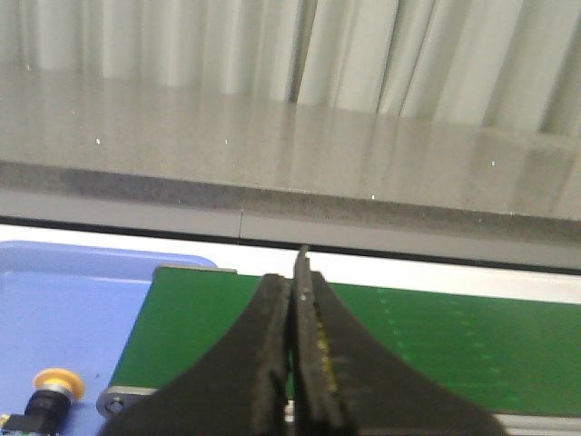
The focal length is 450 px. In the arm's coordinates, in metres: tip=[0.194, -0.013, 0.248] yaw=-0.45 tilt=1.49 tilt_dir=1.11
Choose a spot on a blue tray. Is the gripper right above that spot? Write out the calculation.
Blue tray: pixel (71, 299)
Spot straight below the gripper: below the image
Error right in the image ~ -0.186 m
Error up in the image ~ 0.289 m
Image right, in the arm's axes = (cos(yaw), sin(yaw)) = (cos(-0.45), sin(-0.45)) = (0.900, -0.435)
Image up, in the arm's axes = (-sin(yaw), cos(yaw)) = (0.435, 0.900)
Move = error right * image right + error up * image up = -0.186 * (0.900, -0.435) + 0.289 * (0.435, 0.900) = (-0.042, 0.341) m
Goal = tip + move = (0.194, -0.013) + (-0.042, 0.341) = (0.152, 0.328) m
Distance to move = sqrt((-0.042)**2 + 0.341**2) = 0.344 m
Lined up (within 0.02 m)? 0.344 >= 0.02, so no
